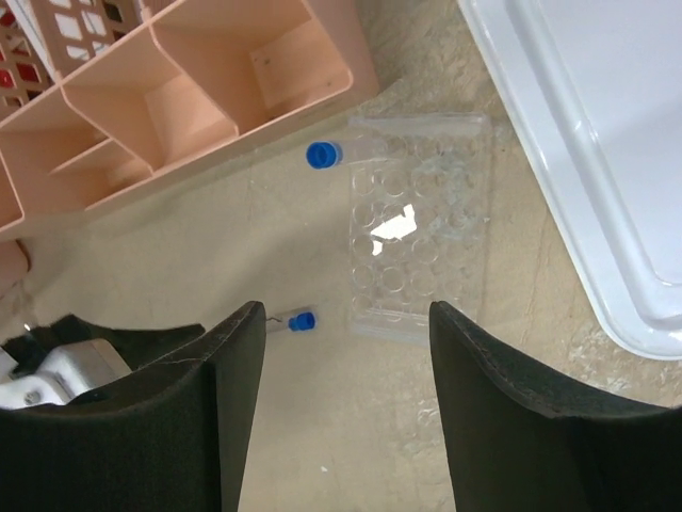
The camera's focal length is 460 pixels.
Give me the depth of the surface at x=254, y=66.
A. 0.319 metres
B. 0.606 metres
A. 0.319 metres
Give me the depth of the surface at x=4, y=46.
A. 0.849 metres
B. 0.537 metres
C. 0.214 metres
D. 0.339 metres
D. 0.339 metres
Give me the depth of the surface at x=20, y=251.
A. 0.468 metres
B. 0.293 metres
A. 0.468 metres
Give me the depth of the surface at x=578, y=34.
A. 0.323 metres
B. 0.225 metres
B. 0.225 metres
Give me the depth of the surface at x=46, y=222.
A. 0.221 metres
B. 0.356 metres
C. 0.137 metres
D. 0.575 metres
B. 0.356 metres
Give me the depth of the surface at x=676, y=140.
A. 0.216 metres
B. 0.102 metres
A. 0.216 metres
